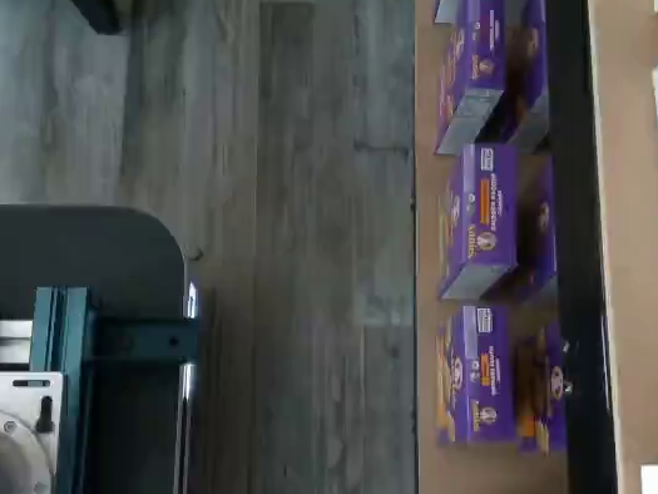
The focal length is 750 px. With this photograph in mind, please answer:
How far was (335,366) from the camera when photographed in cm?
104.5

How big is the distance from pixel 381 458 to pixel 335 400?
9.9cm

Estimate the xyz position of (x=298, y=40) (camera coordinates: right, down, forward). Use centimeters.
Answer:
(-4.6, -31.1, 115.6)

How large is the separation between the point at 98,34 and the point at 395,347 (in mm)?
651

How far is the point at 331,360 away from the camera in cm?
104.7

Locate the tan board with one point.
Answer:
(633, 270)

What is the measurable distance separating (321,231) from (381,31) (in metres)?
0.321

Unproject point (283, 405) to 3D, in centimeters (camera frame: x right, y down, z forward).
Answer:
(-6.2, 21.8, 103.4)

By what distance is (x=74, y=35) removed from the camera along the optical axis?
1.167 meters

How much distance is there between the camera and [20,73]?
115.6 cm

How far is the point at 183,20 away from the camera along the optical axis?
116.8cm

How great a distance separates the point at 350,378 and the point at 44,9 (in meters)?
0.729

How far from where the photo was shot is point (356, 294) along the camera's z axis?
1068 mm

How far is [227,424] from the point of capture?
1.031 m

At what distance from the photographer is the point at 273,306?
1067 millimetres
